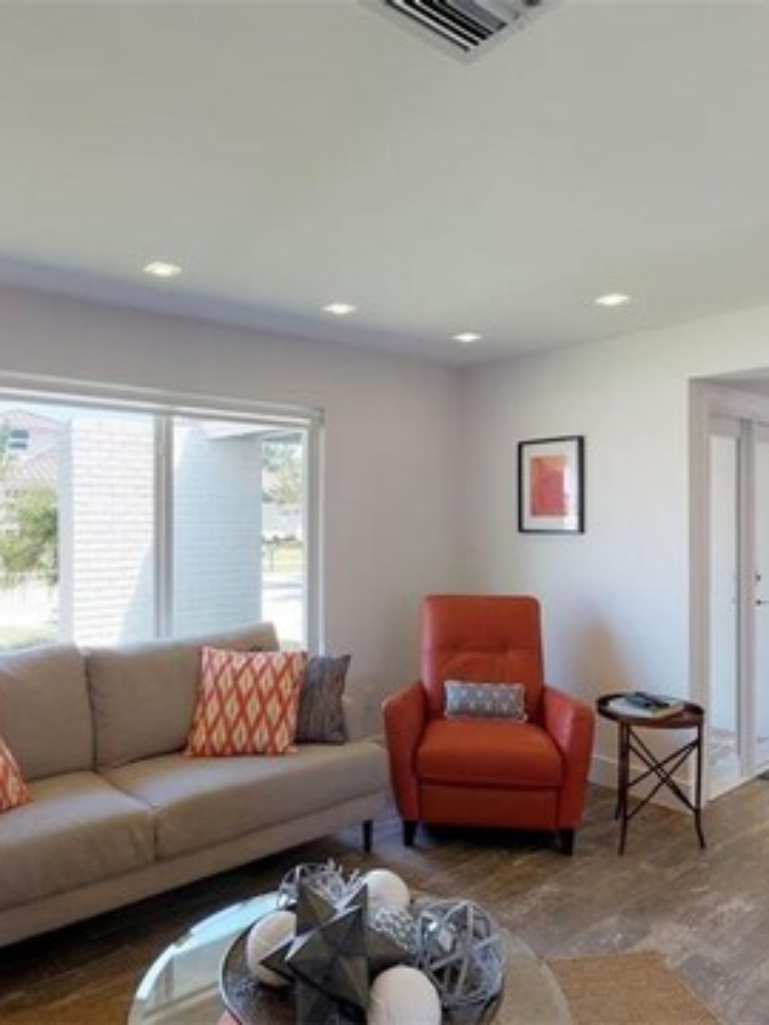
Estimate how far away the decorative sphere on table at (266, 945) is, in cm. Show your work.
Edge pixels: (278, 909), (266, 986)
Real size ≈ 17.1 cm
Size in pixels = √((278 − 266)² + (986 − 909)²) = 78 px
Focal length ≈ 770 px
Distance = focal length × real size ÷ size in pixels = 770 × 17.1 ÷ 78 = 168.8 cm
